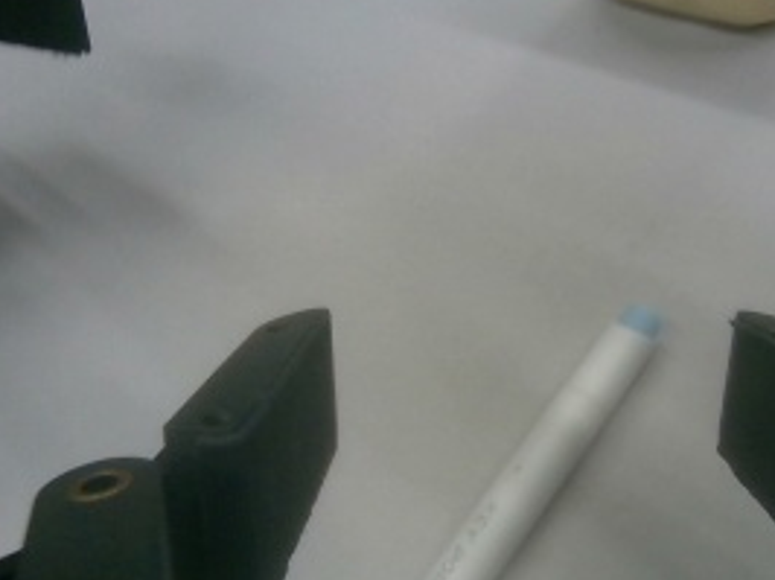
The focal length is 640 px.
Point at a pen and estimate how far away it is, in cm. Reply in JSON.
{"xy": [540, 467], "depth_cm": 14.3}
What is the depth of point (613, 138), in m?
0.204
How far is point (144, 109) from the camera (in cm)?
26.4
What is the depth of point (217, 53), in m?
0.276
